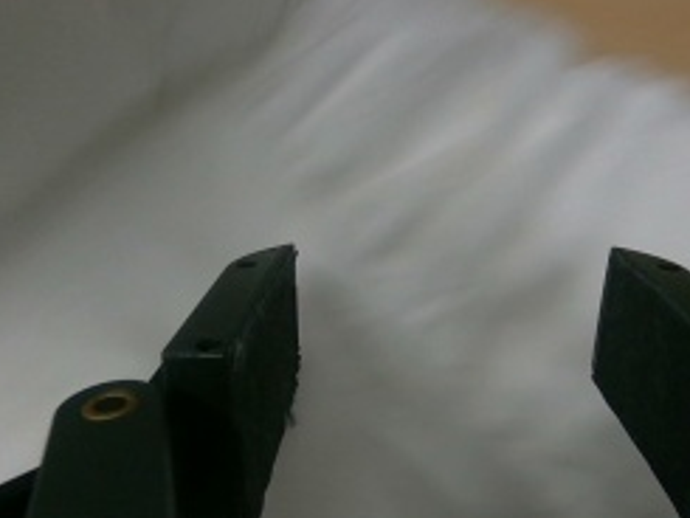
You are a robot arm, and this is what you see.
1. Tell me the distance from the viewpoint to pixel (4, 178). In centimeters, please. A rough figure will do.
22
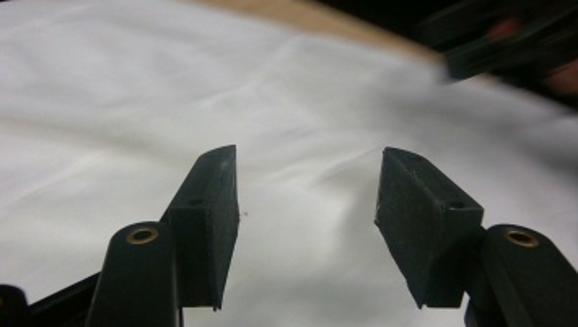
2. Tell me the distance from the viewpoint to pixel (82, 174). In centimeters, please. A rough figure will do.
26
